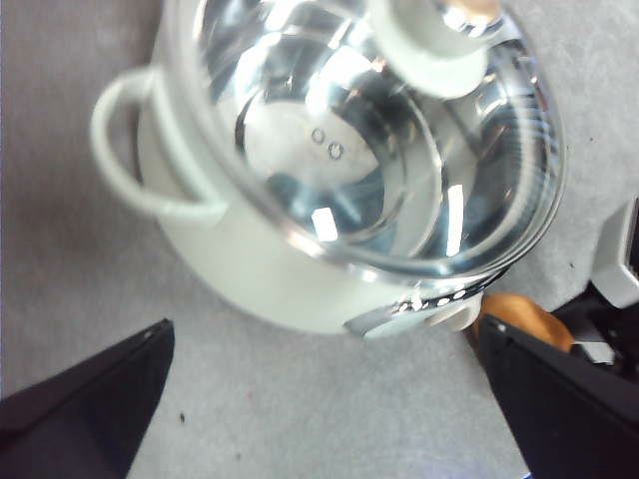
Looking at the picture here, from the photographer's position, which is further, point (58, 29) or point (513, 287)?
point (513, 287)

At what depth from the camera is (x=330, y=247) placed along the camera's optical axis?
19.6 cm

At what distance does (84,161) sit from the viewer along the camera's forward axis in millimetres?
306

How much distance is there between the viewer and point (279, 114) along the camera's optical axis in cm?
36.2

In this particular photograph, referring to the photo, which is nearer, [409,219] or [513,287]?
[409,219]

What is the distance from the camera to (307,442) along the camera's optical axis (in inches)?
11.82

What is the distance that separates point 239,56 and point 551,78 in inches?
16.58

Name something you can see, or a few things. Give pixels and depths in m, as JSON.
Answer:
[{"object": "lid", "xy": [380, 129], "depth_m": 0.376}]

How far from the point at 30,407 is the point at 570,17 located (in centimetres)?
73.9

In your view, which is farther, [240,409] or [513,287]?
[513,287]

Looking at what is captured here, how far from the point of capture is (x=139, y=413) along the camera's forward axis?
0.364 feet

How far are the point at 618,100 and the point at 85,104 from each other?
0.62 meters

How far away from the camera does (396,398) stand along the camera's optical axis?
1.098 ft

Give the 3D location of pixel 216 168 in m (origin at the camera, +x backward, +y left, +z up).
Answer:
(-0.196, 0.048, 0.031)

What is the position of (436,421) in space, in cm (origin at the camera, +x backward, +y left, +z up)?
(-34.1, -8.2, -13.6)

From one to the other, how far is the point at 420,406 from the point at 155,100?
0.899 ft

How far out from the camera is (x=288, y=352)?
0.32 m

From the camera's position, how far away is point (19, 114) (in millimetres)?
300
